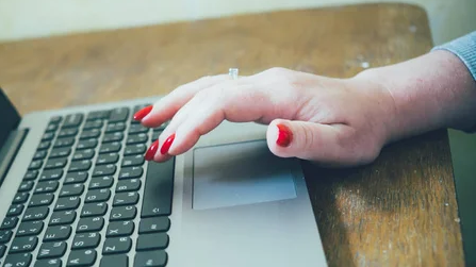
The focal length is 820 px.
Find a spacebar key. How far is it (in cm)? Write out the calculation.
Location: (159, 189)
Edge pixels: (153, 216), (164, 162)
Apparent span = sqrt((164 - 153)^2 + (216 - 162)^2) = 55 px
Real span: about 4.3 cm
Distance from the camera = focal length * real span / apparent span = 820 * 4.3 / 55 = 64.1 cm
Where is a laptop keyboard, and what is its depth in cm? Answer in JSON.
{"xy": [81, 219], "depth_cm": 61.7}
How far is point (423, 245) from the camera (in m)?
0.556
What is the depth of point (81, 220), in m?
0.616
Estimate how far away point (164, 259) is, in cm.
55.8
